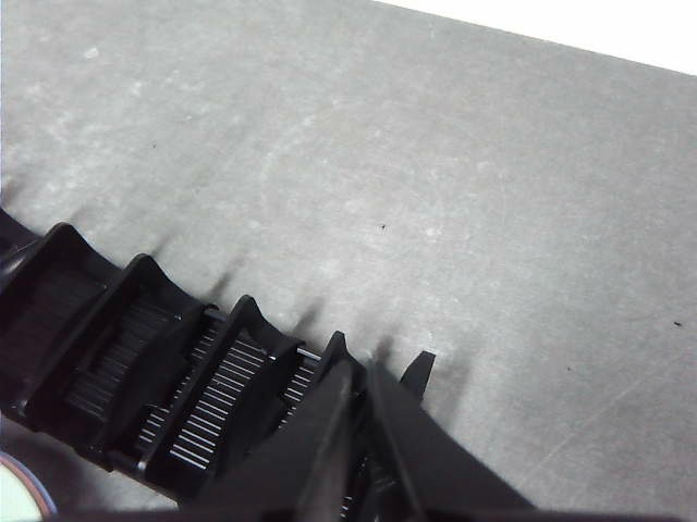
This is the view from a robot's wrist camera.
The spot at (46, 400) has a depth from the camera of 10.4 inches.
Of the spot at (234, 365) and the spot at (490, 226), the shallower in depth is the spot at (234, 365).
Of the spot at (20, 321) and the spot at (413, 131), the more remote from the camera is the spot at (413, 131).
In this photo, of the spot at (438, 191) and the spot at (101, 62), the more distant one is the spot at (101, 62).
